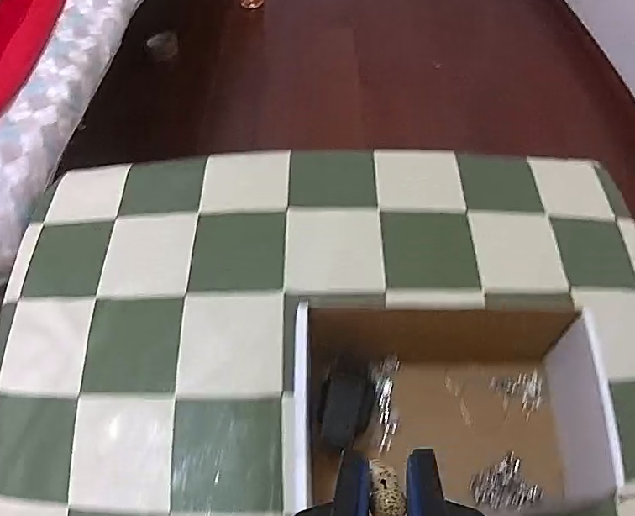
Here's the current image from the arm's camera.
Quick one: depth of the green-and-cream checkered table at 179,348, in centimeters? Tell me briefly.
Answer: Approximately 36.0 centimeters.
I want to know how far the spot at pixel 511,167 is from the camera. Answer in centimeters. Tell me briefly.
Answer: I'd say 46.6 centimeters.
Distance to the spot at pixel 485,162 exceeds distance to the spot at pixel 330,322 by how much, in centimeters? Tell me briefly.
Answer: 16.1 centimeters behind.
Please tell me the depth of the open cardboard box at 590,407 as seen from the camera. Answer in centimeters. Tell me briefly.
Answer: 27.4 centimeters from the camera.
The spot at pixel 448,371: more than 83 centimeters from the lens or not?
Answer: Nope.
